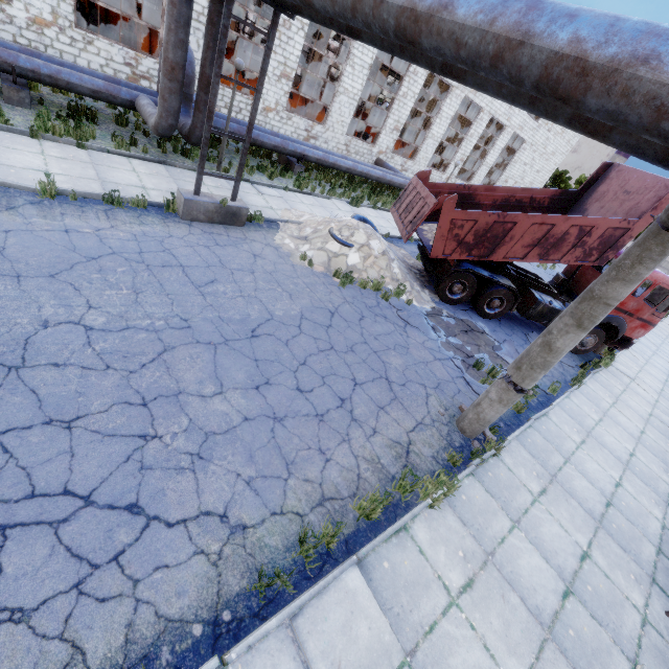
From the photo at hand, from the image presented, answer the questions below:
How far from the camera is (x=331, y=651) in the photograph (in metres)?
3.34

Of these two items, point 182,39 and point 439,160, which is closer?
point 182,39

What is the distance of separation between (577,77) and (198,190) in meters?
8.22

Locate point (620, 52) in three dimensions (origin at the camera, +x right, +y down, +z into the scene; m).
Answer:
(1.96, -1.93, 2.30)

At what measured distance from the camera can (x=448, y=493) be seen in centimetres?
530

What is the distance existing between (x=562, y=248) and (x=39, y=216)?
13158 millimetres

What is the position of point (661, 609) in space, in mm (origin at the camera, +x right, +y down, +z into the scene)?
(5329, 4494, 5457)

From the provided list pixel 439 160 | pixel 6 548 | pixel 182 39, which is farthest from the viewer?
pixel 439 160

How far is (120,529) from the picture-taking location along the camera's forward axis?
3432 millimetres

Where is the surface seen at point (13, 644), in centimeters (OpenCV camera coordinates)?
(-253, 244, 263)

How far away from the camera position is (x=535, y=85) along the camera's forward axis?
9.21 ft

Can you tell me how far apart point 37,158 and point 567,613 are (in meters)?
13.6

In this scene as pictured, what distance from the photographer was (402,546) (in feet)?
14.8

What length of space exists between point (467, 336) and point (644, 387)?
909 centimetres

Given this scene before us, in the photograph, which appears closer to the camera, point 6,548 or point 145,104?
point 6,548

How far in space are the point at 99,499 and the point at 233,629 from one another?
1901mm

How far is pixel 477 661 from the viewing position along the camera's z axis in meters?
3.84

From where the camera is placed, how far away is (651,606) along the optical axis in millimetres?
5430

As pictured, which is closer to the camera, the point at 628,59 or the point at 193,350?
the point at 628,59

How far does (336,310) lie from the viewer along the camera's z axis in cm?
832

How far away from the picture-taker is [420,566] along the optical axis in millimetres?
4402

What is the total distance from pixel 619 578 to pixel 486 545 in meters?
2.69

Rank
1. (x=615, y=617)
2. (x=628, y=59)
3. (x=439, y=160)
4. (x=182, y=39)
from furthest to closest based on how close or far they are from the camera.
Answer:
(x=439, y=160), (x=182, y=39), (x=615, y=617), (x=628, y=59)
